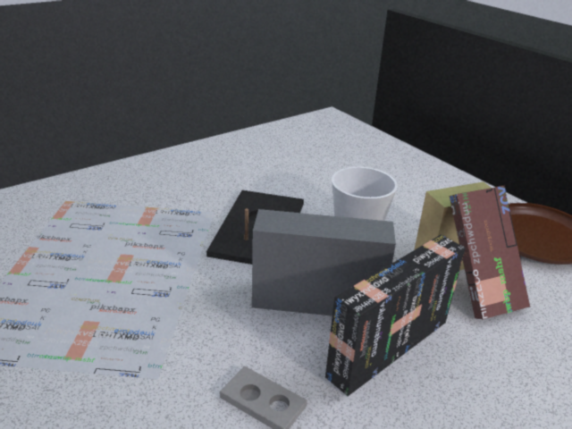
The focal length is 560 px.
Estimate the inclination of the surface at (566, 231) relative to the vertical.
approximately 89 degrees

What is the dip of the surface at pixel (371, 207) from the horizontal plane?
approximately 81 degrees

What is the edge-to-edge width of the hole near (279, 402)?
approximately 1.8 cm

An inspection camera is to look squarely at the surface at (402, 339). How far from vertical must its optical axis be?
approximately 90 degrees

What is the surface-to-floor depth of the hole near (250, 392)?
approximately 0.6 cm

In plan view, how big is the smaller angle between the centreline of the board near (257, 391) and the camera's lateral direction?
approximately 33 degrees

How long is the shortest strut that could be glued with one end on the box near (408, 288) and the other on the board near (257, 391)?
approximately 3.6 cm

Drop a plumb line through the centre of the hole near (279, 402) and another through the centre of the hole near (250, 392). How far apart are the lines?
approximately 2.8 cm

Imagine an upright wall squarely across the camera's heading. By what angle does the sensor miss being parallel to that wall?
approximately 32 degrees

